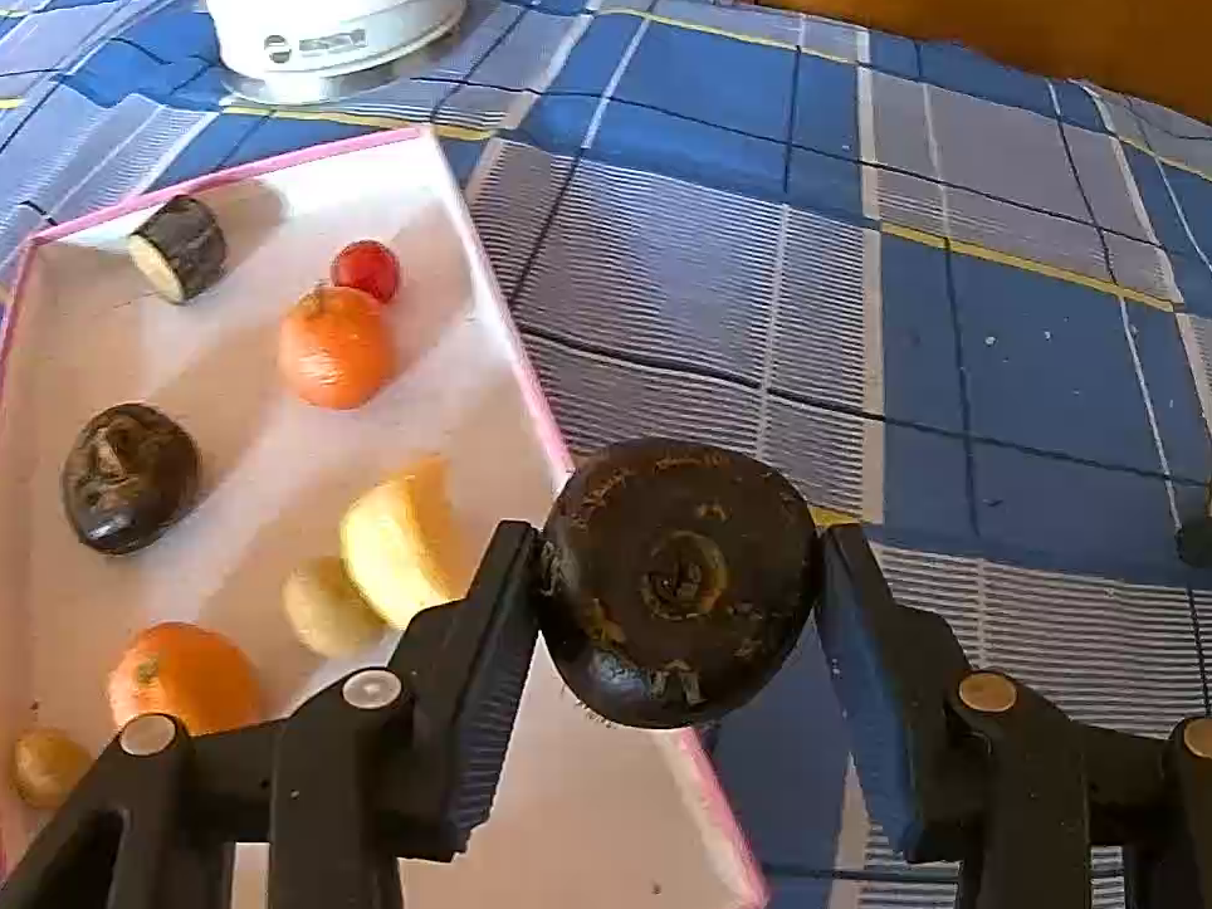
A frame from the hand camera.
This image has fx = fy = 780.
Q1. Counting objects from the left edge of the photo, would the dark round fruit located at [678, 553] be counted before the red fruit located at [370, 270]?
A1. No

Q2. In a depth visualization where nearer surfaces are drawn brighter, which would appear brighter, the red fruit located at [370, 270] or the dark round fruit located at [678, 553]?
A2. The dark round fruit

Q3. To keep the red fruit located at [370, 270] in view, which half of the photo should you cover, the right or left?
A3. Right

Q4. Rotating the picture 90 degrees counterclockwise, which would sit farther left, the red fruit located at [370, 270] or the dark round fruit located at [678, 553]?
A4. The red fruit

